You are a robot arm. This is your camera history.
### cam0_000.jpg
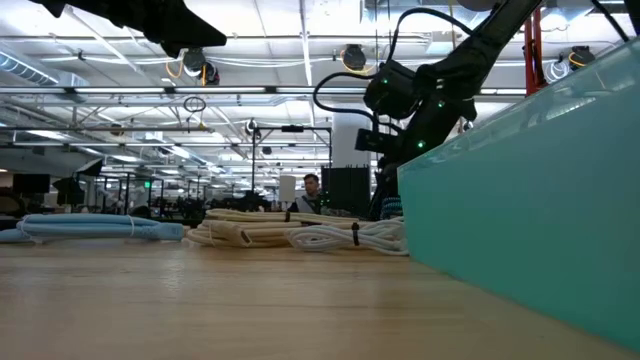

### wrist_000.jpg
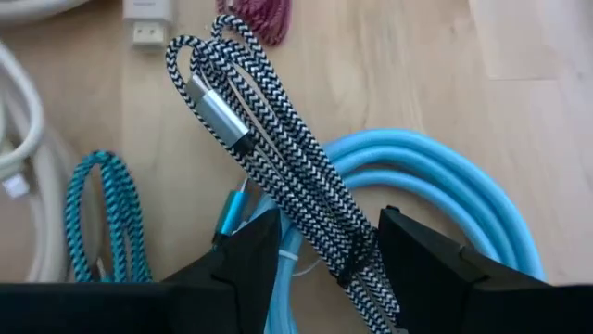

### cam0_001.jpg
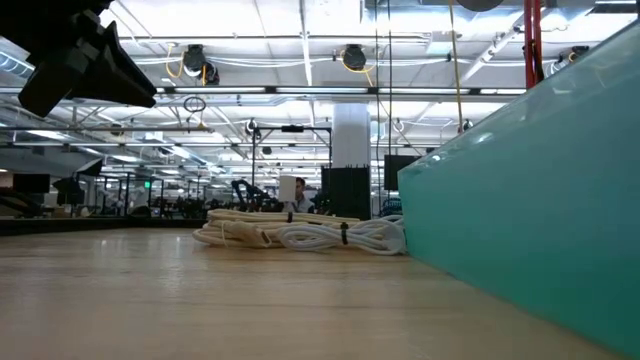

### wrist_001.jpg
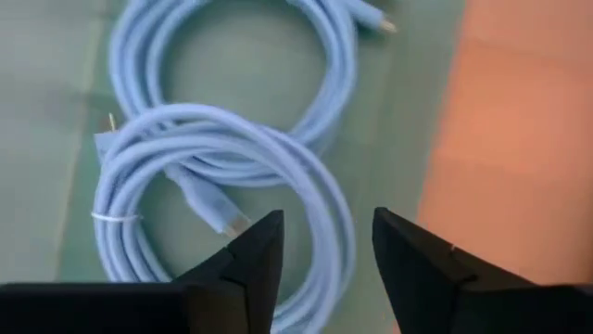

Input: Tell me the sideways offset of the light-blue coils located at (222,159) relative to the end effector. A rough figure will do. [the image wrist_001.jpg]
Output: Left 5 centimeters.
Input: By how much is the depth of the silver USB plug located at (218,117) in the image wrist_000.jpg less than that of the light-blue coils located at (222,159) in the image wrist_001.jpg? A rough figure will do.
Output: 8 centimeters.
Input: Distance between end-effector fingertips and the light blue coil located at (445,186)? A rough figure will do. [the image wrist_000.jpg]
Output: Approx. 6 centimeters.
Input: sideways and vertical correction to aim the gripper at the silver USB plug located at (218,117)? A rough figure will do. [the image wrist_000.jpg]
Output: Left 3 centimeters; up 4 centimeters.
